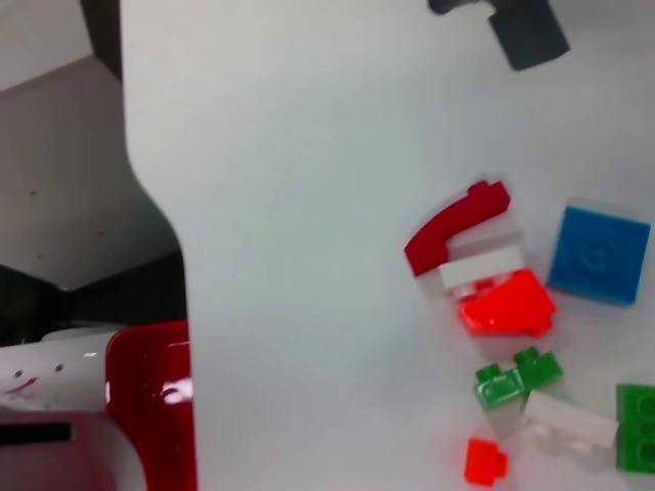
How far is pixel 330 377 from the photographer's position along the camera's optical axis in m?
0.254

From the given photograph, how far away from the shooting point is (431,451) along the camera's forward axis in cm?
24.1

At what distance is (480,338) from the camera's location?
9.80 inches

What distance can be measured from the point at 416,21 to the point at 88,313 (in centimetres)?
93.5

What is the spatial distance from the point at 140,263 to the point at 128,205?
8.94 inches

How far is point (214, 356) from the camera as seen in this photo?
264 mm

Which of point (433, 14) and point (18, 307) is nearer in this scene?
point (433, 14)

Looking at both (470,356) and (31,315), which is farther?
(31,315)

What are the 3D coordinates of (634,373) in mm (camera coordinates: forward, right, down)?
(237, 114, 47)

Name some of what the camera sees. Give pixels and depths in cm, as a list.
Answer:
- blue block [600,254]: 24.1 cm
- orange-red block [508,303]: 23.7 cm

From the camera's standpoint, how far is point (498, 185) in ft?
0.817

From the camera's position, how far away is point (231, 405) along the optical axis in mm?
257

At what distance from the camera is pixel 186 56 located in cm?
30.4

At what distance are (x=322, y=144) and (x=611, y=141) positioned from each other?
0.400 ft

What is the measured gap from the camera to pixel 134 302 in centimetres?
106.4

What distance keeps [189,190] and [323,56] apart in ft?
0.291

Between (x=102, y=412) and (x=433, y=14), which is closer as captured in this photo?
(x=433, y=14)

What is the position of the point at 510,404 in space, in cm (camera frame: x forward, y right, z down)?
(24.1, 6.8, 6.0)
